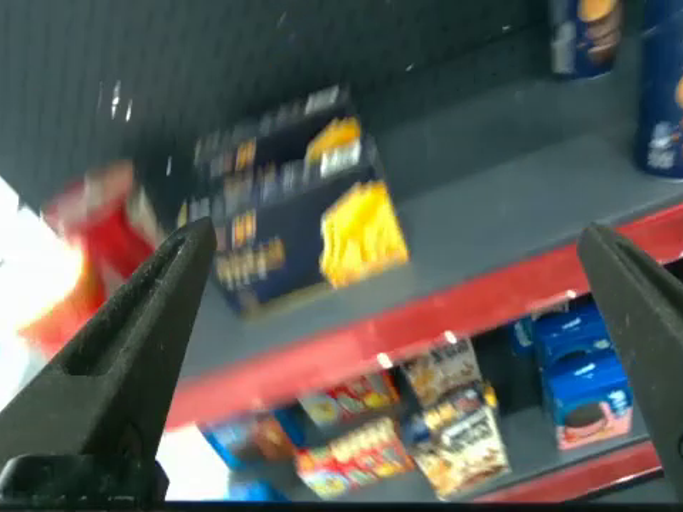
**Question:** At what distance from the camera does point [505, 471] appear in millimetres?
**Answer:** 632 millimeters.

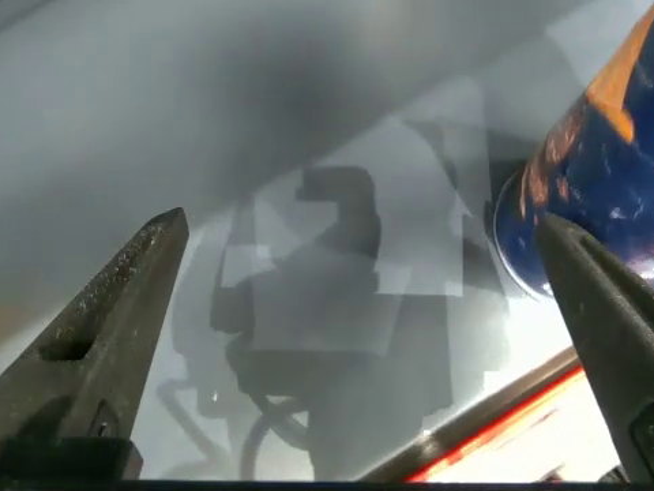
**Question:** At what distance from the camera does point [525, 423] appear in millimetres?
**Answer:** 162 millimeters.

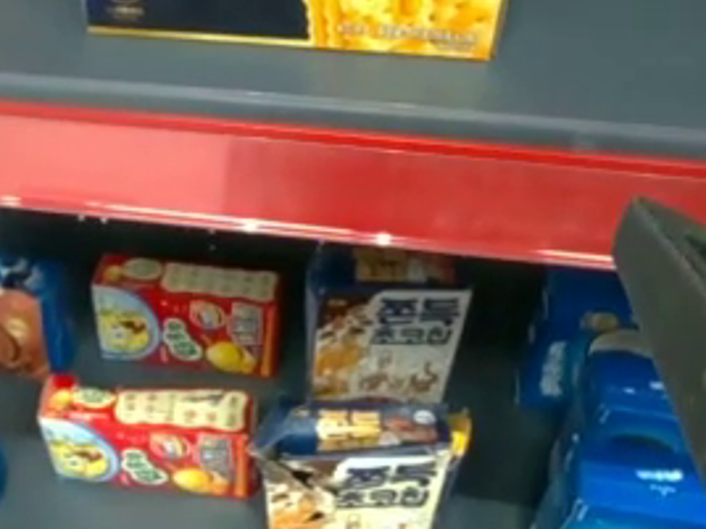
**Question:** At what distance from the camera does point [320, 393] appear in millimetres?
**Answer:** 696 millimeters.

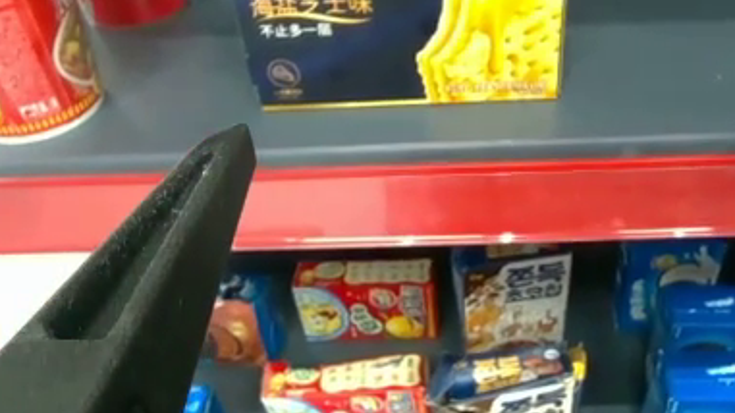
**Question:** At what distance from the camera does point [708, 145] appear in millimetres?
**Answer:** 288 millimeters.

